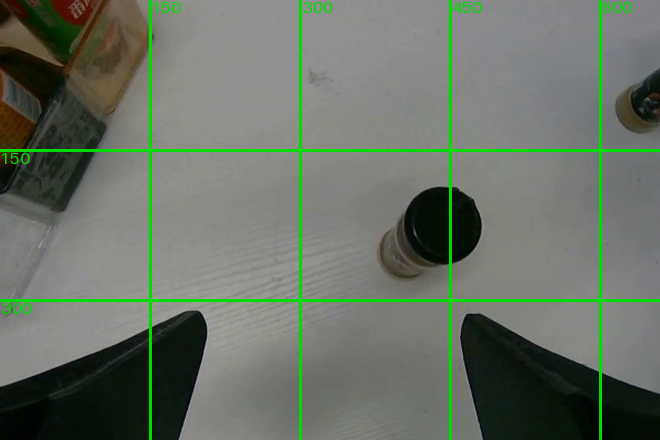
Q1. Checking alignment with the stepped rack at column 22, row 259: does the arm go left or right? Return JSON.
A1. {"result": "left"}

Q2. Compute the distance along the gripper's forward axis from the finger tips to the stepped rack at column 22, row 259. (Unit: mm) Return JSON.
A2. {"result_mm": 102}

